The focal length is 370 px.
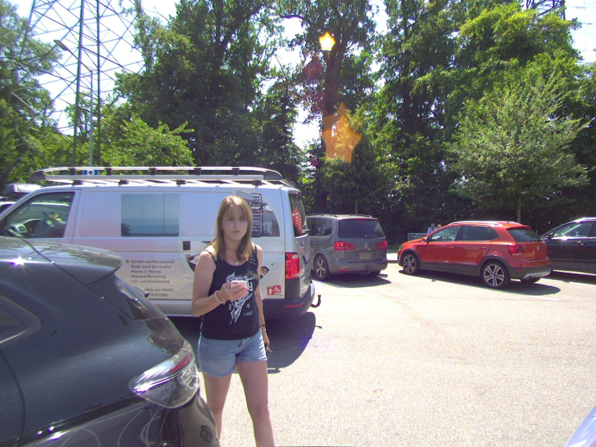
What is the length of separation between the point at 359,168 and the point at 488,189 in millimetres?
6240

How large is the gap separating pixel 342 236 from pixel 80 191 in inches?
215

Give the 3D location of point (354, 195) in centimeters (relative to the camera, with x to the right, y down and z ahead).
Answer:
(291, -137, 1872)

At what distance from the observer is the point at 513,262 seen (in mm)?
7795

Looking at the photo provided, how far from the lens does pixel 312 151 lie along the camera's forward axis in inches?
1051

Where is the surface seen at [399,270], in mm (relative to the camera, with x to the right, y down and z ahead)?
(3023, 1329, 10830)

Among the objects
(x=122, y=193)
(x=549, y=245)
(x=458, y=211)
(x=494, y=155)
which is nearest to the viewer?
(x=122, y=193)

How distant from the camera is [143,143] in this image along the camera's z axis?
1868cm

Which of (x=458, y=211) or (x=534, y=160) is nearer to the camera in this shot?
(x=534, y=160)

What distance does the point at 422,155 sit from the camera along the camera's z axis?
24.6 m

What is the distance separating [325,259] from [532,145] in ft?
39.6

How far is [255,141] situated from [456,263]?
22.0 meters

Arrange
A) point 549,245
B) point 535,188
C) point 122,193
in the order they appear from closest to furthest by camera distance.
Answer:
point 122,193, point 549,245, point 535,188

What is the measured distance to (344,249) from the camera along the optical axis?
870cm

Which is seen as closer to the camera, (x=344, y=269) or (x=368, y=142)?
(x=344, y=269)

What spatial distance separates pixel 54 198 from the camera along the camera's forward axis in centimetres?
542

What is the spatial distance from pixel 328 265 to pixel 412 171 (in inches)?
708

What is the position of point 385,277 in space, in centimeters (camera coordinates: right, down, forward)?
(225, 133, 937)

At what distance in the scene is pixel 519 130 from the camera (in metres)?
16.6

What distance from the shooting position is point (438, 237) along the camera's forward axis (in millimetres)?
9805

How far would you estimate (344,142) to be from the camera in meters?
18.0

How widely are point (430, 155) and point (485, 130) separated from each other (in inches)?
496

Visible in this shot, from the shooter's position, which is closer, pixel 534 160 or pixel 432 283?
pixel 432 283
